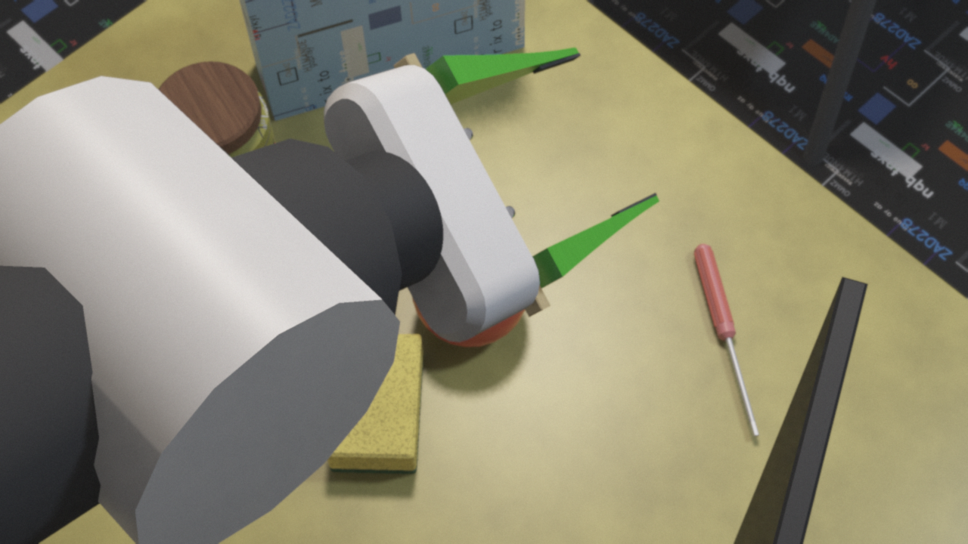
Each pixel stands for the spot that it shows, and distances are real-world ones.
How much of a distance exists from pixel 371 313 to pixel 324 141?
2.172 ft

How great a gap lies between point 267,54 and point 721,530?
44.3 centimetres

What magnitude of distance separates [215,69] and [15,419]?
569 millimetres

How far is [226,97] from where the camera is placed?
930 millimetres

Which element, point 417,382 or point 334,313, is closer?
point 334,313

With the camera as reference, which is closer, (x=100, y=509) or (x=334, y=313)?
(x=334, y=313)

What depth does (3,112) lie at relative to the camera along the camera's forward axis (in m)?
1.107

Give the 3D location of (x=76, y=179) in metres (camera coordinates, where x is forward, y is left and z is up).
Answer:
(0.430, 0.117, 0.027)

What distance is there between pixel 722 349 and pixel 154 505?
25.11 inches

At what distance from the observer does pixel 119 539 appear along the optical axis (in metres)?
0.949

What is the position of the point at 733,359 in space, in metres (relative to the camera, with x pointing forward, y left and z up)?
(0.991, -0.166, -0.058)

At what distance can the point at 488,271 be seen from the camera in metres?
0.543

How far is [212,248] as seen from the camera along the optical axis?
420 millimetres

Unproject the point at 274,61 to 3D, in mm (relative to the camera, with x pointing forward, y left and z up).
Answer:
(1038, 146, 147)

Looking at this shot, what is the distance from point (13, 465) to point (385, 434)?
0.553 meters

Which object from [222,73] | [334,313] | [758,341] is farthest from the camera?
[758,341]

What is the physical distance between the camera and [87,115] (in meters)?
0.444

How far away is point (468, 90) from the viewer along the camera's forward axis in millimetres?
598

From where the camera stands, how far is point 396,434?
946 mm

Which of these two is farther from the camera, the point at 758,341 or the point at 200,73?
the point at 758,341

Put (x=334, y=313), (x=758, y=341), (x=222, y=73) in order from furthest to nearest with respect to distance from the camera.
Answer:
1. (x=758, y=341)
2. (x=222, y=73)
3. (x=334, y=313)

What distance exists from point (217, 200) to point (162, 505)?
8.9 centimetres

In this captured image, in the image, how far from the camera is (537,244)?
104.5cm
